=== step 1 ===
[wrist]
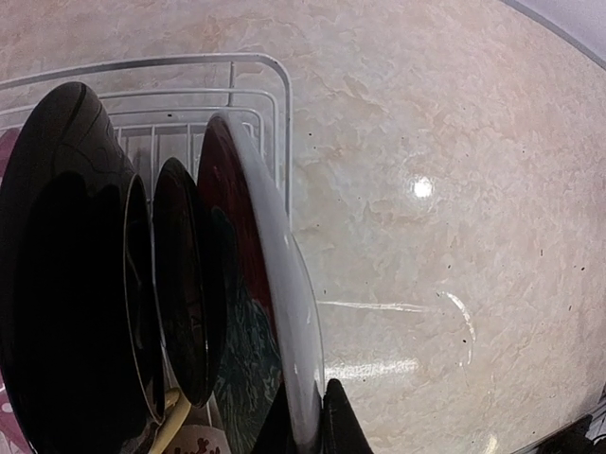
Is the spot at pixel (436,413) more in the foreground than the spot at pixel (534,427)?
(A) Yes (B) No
(A)
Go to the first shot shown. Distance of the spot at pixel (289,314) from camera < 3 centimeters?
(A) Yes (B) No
(B)
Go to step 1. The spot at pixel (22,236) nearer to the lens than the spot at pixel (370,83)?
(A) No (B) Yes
(B)
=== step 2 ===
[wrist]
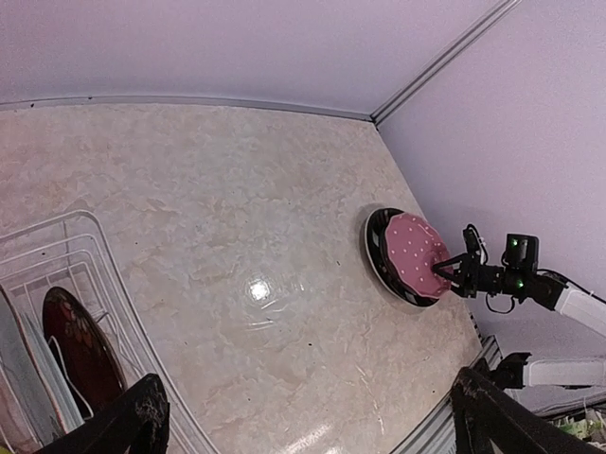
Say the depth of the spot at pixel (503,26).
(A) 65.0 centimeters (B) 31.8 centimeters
(A)
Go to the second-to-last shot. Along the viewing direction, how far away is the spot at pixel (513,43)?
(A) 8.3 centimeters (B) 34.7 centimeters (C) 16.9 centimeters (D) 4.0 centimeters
(B)
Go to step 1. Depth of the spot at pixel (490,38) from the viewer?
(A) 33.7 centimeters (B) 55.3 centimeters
(A)
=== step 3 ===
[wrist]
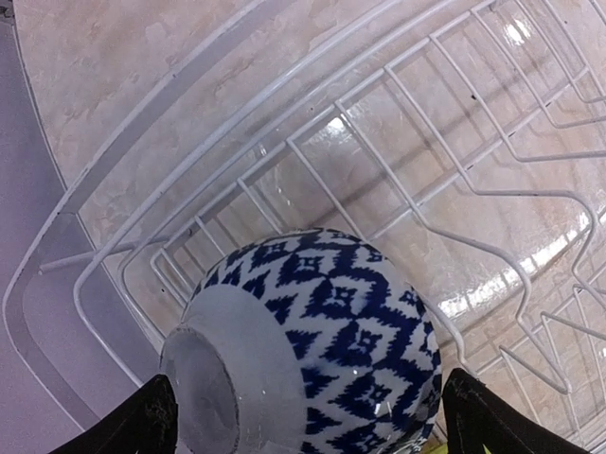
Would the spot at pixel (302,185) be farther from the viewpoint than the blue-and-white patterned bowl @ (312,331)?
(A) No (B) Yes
(B)
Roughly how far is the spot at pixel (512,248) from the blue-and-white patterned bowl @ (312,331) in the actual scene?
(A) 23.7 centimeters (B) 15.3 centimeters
(B)
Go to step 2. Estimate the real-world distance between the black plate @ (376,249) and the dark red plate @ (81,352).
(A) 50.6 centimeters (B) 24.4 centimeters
(A)
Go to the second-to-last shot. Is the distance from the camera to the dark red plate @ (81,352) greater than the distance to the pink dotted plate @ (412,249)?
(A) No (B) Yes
(A)
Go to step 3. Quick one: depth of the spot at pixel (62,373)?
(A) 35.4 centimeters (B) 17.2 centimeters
(B)
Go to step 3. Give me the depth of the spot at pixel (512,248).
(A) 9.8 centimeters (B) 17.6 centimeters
(B)
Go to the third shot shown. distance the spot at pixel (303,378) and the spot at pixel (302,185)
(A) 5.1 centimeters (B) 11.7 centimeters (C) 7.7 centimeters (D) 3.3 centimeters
(B)
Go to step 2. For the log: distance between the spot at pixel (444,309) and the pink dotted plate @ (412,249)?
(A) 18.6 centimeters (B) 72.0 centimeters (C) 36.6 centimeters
(A)
